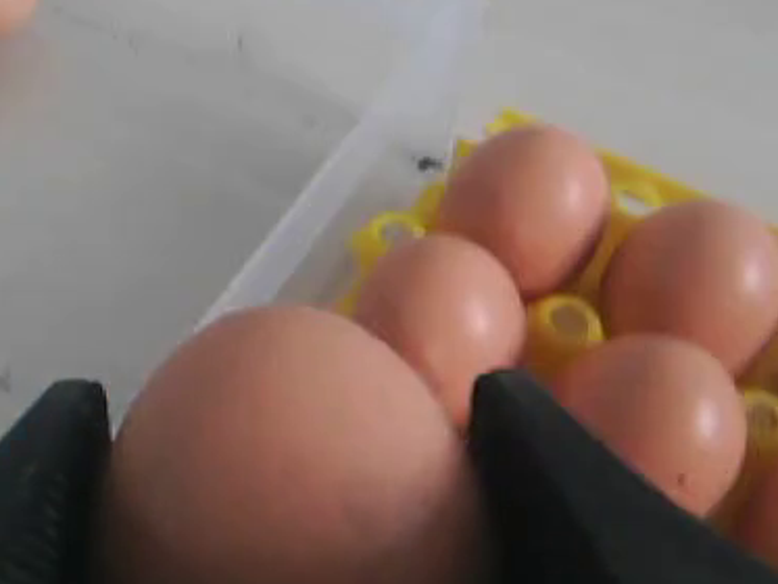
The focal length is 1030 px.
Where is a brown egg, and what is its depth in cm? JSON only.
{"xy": [293, 551], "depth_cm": 8.8}
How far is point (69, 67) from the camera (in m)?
0.37
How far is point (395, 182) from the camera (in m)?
0.34
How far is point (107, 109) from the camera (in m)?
0.36
